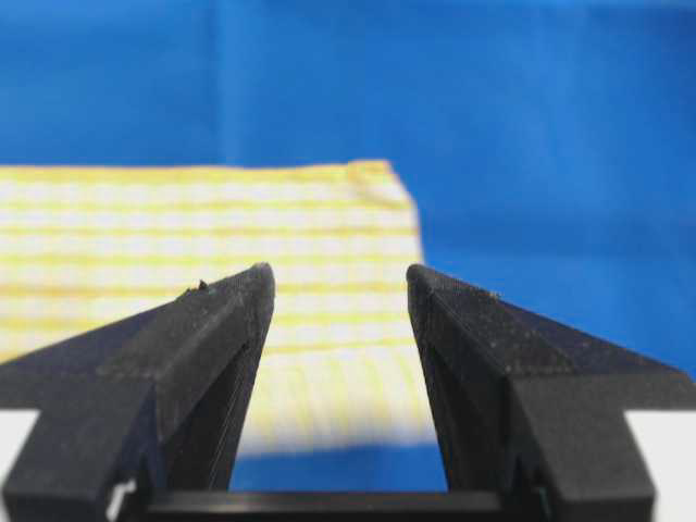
Compute the depth difference, the spot at (380, 50) minus the spot at (387, 467). Report lengths in millimetres. Reply in plain English. -> Looks like 67 millimetres.
Which one is less deep in the scene, the spot at (568, 216) or the spot at (526, 399)? Reply in plain English. -> The spot at (526, 399).
In this picture, how far from the camera is the spot at (496, 249)? Report lengths in millimetres. Reply in plain English. -> Its depth is about 313 millimetres.
Distance from camera to the spot at (585, 339): does it exceed 170 millimetres? True or false? -> False.
